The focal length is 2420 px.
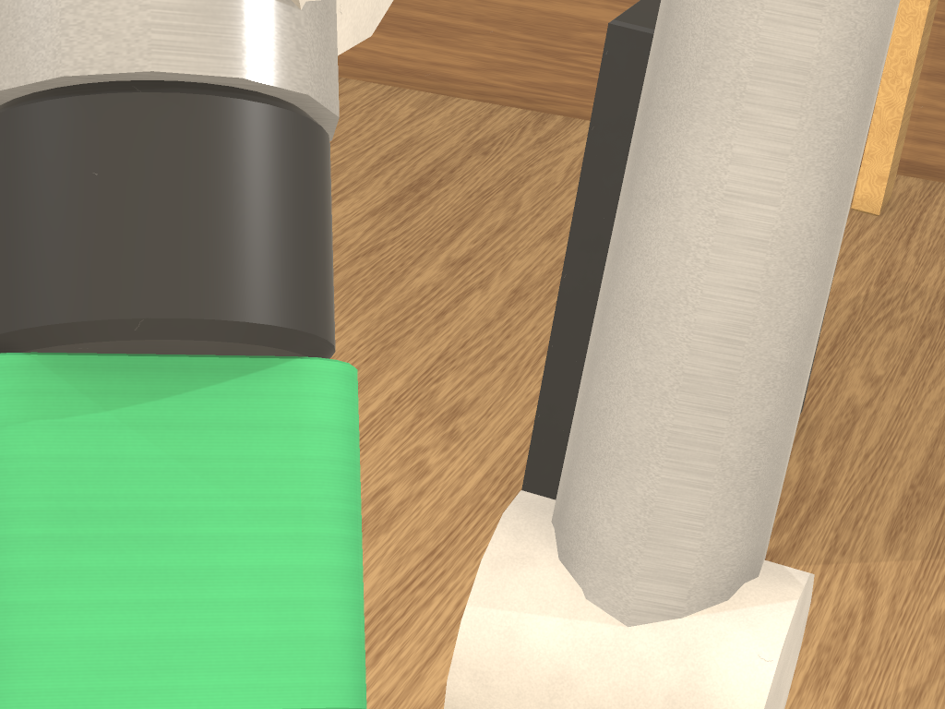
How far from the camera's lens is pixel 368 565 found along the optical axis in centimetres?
263.8

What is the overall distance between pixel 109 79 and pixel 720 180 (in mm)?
316

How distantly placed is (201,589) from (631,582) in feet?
1.12

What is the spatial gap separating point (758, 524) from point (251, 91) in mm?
360

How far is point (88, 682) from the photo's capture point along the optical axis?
0.40m

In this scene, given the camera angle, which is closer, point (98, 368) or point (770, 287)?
point (98, 368)

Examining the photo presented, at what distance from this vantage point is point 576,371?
273.0cm

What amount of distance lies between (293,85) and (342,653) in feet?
0.32

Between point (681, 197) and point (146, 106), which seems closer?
point (146, 106)

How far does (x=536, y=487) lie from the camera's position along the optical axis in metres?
2.79

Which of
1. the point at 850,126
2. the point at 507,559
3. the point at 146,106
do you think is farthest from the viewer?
the point at 507,559

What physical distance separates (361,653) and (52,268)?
0.08 metres

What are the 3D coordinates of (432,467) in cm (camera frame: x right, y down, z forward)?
(-4.8, 13.5, 288.8)

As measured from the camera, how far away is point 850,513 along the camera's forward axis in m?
2.96

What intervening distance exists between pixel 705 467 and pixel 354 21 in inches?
11.80

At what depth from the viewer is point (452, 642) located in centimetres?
251.2

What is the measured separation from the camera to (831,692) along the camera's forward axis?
254.2 cm

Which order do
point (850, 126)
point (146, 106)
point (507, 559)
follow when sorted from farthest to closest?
point (507, 559)
point (850, 126)
point (146, 106)

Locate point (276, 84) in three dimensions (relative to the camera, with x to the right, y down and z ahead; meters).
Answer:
(-0.033, -0.046, 0.411)

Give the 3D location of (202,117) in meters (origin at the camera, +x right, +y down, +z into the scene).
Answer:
(-0.045, -0.039, 0.403)

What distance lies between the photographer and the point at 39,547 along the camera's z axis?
15.66 inches

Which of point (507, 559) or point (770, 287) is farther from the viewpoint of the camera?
point (507, 559)

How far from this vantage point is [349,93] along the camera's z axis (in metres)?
4.20
